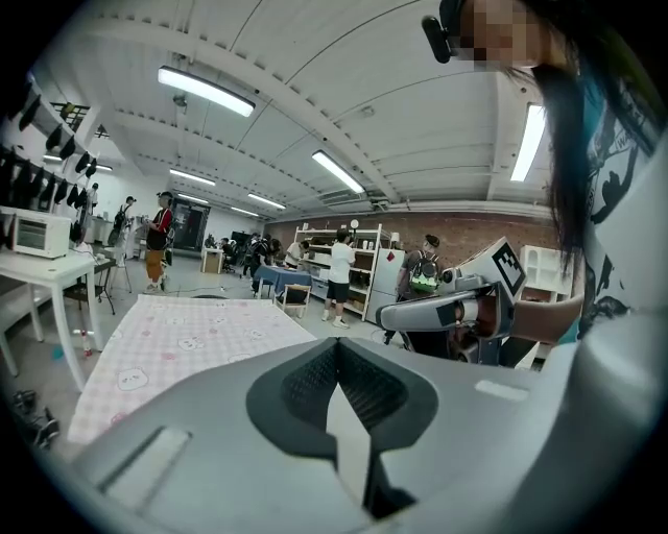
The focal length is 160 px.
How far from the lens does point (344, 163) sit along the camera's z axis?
2561 millimetres

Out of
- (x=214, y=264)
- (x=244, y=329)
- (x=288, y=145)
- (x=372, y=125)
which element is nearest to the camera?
(x=244, y=329)

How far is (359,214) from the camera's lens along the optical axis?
407.4 centimetres

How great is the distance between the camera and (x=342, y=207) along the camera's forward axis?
13.369ft

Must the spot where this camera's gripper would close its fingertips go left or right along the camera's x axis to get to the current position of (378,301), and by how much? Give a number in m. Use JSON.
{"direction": "right", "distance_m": 0.788}

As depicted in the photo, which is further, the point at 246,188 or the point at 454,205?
the point at 246,188

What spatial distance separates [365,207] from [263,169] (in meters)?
2.55

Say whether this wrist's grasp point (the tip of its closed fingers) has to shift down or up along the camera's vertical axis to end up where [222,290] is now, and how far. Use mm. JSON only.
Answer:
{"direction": "down", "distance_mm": 531}

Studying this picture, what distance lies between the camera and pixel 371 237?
11.552 feet

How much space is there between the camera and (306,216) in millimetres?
5128

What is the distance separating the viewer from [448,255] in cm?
265.1

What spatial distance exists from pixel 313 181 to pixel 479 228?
3615mm

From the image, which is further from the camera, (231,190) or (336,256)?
(231,190)

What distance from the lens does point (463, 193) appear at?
8.031ft

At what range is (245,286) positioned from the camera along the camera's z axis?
3679 mm

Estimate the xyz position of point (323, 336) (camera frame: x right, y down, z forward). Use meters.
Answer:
(-0.181, 1.028, 2.091)

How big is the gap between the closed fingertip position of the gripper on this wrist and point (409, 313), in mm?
72

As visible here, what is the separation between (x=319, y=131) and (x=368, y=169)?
108.4cm

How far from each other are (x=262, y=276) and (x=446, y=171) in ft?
11.43

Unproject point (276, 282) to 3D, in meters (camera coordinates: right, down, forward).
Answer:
(-0.848, 0.267, 2.145)

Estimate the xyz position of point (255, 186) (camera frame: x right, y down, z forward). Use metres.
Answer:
(-2.305, -2.208, 3.963)

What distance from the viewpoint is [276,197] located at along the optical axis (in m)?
4.66

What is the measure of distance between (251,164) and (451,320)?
400.0 cm

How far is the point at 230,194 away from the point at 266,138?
12.122 feet

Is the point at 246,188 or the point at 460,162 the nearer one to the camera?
the point at 460,162

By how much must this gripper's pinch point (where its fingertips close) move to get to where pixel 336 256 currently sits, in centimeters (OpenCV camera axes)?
(0.2, -16.9, 237.8)

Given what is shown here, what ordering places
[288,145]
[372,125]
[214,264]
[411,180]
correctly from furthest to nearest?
[214,264] > [411,180] > [288,145] > [372,125]
